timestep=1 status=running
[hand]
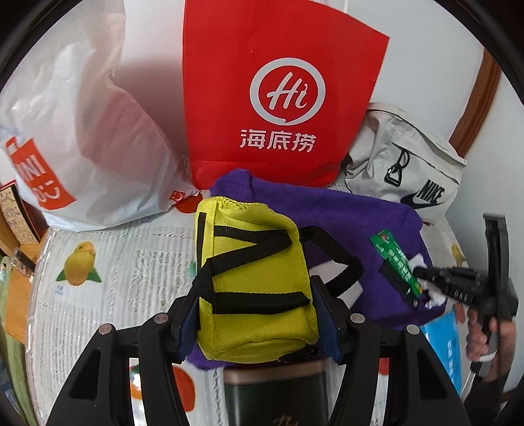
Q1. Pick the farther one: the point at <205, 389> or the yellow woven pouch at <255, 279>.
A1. the point at <205, 389>

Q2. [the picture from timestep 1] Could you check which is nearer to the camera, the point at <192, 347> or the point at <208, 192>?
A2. the point at <192, 347>

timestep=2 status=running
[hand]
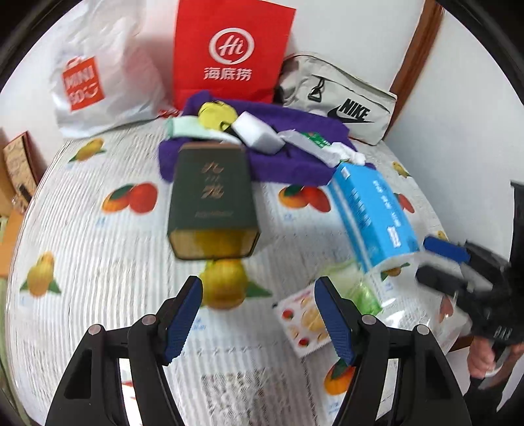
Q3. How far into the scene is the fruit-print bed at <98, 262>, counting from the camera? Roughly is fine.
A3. 17 centimetres

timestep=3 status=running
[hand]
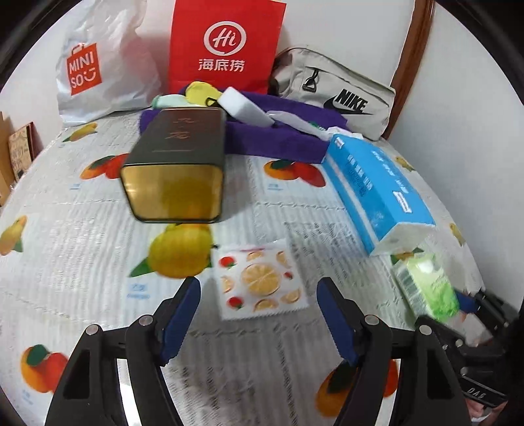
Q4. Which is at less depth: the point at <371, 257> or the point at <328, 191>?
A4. the point at <371, 257>

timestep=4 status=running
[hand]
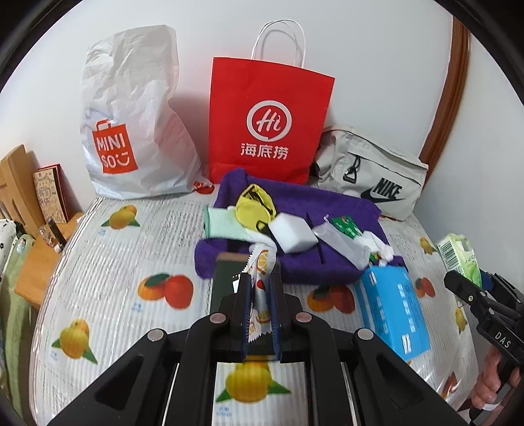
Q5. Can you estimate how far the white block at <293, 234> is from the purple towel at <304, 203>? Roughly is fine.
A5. 16 centimetres

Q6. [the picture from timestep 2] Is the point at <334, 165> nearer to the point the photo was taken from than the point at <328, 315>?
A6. no

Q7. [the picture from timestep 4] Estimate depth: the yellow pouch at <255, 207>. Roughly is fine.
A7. 29 centimetres

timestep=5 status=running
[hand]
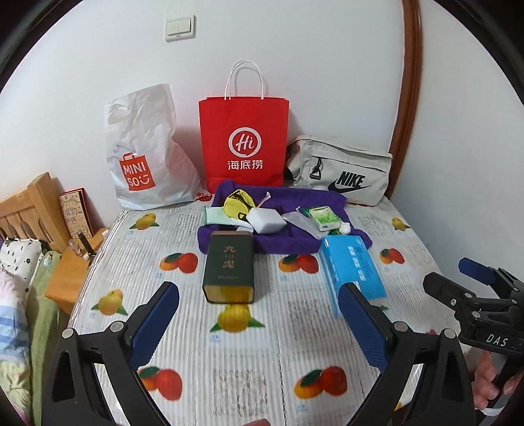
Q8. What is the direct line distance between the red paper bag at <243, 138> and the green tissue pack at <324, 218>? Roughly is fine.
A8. 28 centimetres

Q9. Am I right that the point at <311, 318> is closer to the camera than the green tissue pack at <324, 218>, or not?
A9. yes

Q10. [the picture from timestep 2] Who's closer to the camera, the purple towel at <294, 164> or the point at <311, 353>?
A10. the point at <311, 353>

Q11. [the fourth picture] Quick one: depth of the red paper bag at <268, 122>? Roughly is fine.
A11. 34 centimetres

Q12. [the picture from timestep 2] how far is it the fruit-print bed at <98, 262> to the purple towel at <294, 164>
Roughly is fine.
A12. 28 centimetres

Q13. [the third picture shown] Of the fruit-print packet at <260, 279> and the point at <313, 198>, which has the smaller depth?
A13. the fruit-print packet at <260, 279>

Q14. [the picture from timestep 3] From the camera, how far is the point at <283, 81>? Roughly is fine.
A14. 38 centimetres

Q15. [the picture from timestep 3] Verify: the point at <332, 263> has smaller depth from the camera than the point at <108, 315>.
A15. no

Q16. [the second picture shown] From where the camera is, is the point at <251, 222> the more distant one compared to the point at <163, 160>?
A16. no

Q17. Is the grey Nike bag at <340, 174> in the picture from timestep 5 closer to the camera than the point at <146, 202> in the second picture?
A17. no

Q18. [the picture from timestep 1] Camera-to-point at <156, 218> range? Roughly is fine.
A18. 25 centimetres

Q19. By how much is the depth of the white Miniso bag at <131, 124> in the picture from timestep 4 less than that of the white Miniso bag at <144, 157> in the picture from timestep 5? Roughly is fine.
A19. 16 centimetres

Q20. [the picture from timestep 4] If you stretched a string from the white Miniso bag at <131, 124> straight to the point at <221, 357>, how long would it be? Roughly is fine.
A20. 32 centimetres

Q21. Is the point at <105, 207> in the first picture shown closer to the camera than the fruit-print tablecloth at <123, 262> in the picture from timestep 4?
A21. yes

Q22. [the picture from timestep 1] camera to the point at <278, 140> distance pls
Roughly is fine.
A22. 23 centimetres

